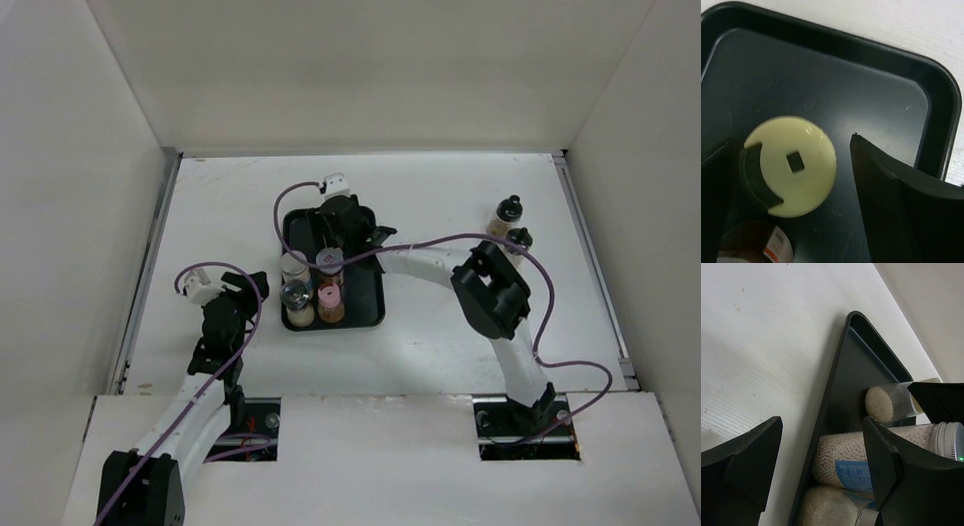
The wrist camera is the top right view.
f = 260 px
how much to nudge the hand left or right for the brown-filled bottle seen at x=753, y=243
2.7 cm to the left, approximately.

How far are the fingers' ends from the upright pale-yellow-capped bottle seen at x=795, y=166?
About 3.1 cm straight-line.

